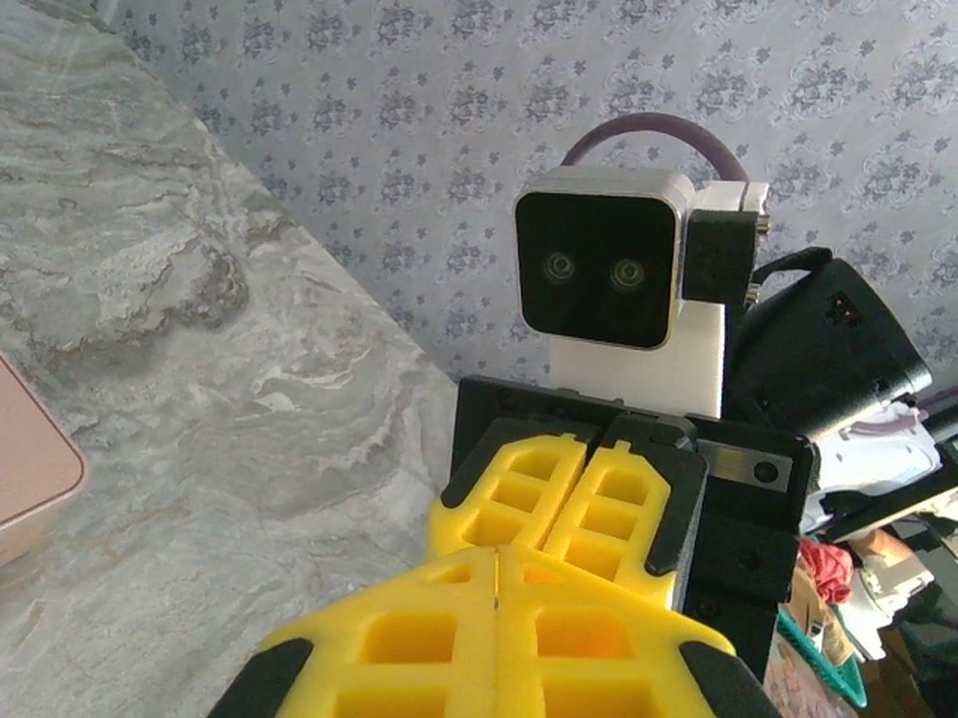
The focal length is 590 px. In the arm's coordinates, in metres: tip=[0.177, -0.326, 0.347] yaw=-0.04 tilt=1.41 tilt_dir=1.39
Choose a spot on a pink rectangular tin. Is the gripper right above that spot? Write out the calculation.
Pink rectangular tin: pixel (23, 467)
Where the gripper would land: below the picture
Error right in the picture ≈ -0.084 m
Error up in the picture ≈ 0.132 m
Picture right, in the arm's axes = (cos(yaw), sin(yaw)) = (cos(-0.04), sin(-0.04)) = (0.999, -0.040)
Picture up, in the arm's axes = (-sin(yaw), cos(yaw)) = (0.040, 0.999)
Move = error right × picture right + error up × picture up = -0.084 × (0.999, -0.040) + 0.132 × (0.040, 0.999) = (-0.079, 0.135) m
Target = tip + move = (0.177, -0.326) + (-0.079, 0.135) = (0.098, -0.191) m
Distance to move = √((-0.079)² + 0.135²) = 0.156 m
Lined up (within 0.02 m)? 0.156 ≥ 0.02, so no
